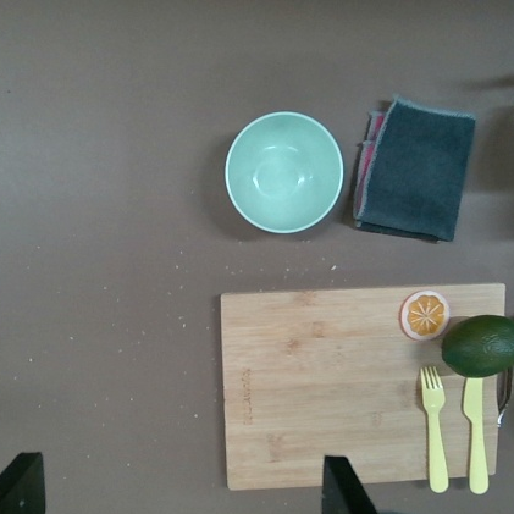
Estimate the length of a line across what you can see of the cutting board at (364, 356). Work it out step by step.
Physical size ≈ 23.8 cm
Edge pixels: (362, 288), (370, 483)
Size in the image = √((370 - 362)² + (483 - 288)²) = 195 px
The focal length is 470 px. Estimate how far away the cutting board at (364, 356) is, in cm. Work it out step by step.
Depth = focal length × physical size / size in the image = 470 × 23.8 / 195 = 57.4 cm
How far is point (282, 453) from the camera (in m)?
0.56
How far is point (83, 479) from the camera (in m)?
0.57
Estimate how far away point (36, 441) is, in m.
0.57
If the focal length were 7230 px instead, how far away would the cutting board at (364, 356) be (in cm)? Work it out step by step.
Depth = focal length × physical size / size in the image = 7230 × 23.8 / 195 = 882.4 cm
